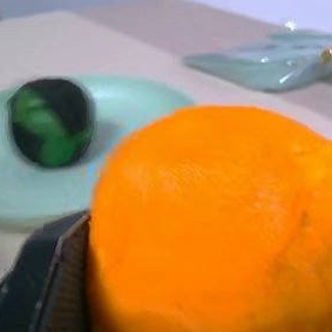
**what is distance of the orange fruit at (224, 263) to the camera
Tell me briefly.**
The distance between the lens and the orange fruit at (224, 263) is 72 millimeters.

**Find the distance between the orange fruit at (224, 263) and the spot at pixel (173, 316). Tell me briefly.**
Between the orange fruit at (224, 263) and the spot at pixel (173, 316), the distance is 12 millimeters.

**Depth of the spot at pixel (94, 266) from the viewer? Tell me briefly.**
From the lens, the spot at pixel (94, 266) is about 80 millimeters away.

